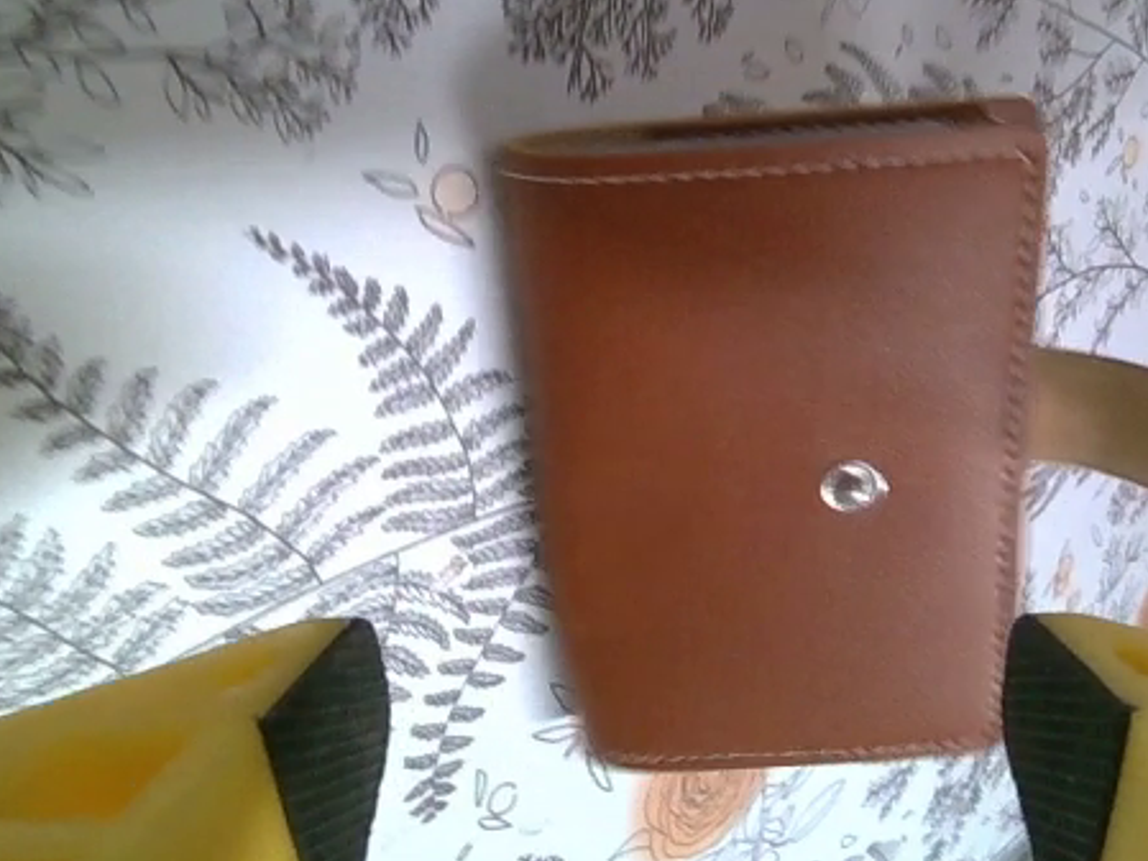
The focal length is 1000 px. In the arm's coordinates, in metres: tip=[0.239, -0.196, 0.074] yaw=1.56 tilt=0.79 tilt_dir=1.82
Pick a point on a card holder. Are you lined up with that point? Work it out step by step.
Card holder: pixel (773, 307)
Where the gripper would land if lowered vertically: (373, 464)
Offset right in the picture ≈ 0.041 m
Offset up in the picture ≈ 0.020 m
Picture right, in the arm's axes = (cos(yaw), sin(yaw)) = (cos(1.56), sin(1.56)) = (0.011, 1.000)
Picture up, in the arm's axes = (-sin(yaw), cos(yaw)) = (-1.000, 0.011)
Move = offset right × picture right + offset up × picture up = 0.041 × (0.011, 1.000) + 0.020 × (-1.000, 0.011) = (-0.020, 0.041) m
Target = tip + move = (0.239, -0.196) + (-0.020, 0.041) = (0.219, -0.155) m
Distance to move = √((-0.020)² + 0.041²) = 0.046 m
Lined up (within 0.02 m)? 0.046 ≥ 0.02, so no
